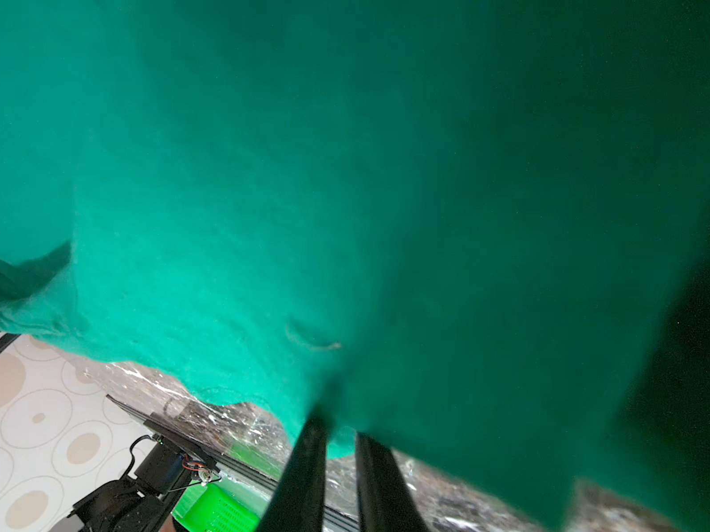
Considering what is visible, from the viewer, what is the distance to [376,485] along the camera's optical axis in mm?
67

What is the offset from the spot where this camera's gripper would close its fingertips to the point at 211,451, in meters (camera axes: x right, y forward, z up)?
(-0.203, 0.324, -0.200)

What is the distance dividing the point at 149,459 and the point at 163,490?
0.051m

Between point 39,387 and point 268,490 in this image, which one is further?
point 39,387

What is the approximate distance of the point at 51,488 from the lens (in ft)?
1.911

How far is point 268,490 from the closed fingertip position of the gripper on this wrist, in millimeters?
374

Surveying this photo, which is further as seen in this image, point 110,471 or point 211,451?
point 110,471

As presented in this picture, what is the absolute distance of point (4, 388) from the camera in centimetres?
54.1

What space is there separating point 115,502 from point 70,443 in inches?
12.57

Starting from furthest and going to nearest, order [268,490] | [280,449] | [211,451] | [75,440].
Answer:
[75,440], [211,451], [268,490], [280,449]

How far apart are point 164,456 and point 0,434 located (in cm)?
35.8

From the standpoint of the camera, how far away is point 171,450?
483 millimetres

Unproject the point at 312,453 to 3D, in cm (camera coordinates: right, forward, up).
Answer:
(-1.1, 7.5, -4.4)

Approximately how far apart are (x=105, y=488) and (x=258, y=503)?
0.846 feet

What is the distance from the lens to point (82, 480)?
622 millimetres

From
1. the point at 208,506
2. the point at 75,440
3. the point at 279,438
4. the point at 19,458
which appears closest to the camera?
the point at 279,438

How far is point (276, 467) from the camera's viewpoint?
0.906 ft

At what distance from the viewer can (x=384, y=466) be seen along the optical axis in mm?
72

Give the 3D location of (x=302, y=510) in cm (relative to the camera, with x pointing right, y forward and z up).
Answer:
(-1.1, 6.1, -4.7)

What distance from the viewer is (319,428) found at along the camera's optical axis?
0.282ft

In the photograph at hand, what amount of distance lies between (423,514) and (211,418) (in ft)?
0.648

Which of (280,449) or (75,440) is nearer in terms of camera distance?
(280,449)

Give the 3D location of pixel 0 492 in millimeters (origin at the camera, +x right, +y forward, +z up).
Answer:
(-668, 527, -397)

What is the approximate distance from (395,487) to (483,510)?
91 mm

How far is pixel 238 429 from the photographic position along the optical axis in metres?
0.241
